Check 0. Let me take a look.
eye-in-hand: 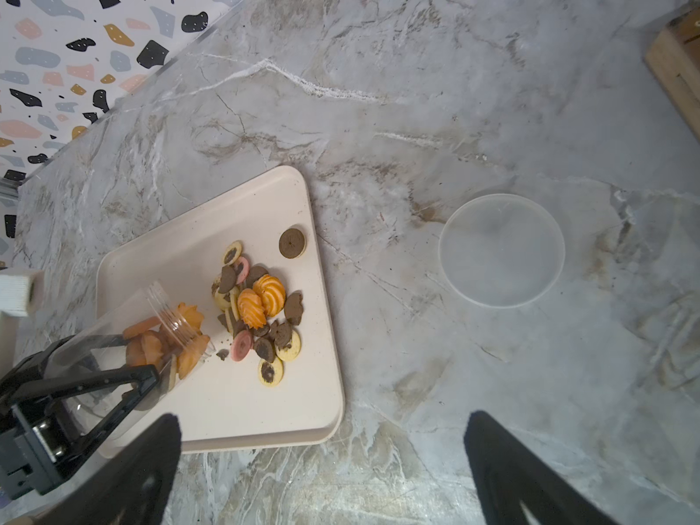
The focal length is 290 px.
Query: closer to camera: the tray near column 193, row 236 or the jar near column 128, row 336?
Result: the jar
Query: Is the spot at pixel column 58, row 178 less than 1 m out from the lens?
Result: yep
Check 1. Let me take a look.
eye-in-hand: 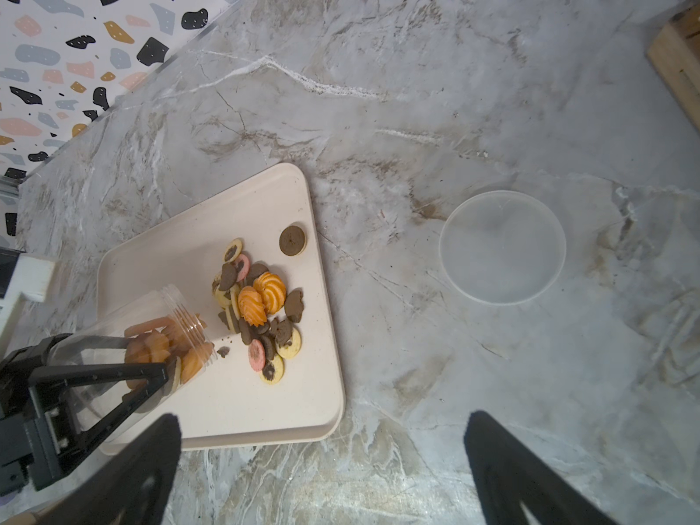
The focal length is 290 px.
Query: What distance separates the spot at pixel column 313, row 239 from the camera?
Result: about 0.306 m
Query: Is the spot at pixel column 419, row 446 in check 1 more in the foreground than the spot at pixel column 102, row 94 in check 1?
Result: yep
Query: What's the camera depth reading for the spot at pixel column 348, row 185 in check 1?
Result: about 0.305 m
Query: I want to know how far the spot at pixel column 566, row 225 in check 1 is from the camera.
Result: about 0.235 m
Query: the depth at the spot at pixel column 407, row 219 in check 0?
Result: about 0.279 m
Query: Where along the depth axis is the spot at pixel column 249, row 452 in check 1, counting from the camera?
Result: about 0.303 m
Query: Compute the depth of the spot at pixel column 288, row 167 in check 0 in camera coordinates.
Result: about 0.324 m
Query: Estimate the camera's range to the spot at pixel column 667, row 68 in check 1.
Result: about 0.221 m
